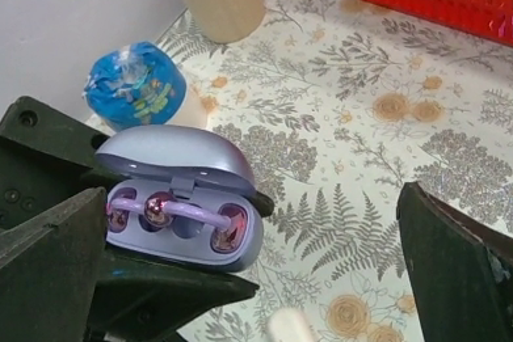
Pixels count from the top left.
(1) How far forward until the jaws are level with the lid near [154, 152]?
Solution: The approach-axis offset between the TCP and the lid near [154, 152] is 1.2 inches.
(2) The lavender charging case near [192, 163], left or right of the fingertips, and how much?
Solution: Lining my fingers up with the lavender charging case near [192, 163] takes a sideways move of 0.8 inches left.
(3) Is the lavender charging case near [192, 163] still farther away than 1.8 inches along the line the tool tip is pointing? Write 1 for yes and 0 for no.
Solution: 0
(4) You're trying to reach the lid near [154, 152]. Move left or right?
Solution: For alignment with the lid near [154, 152], the direction of travel is left.
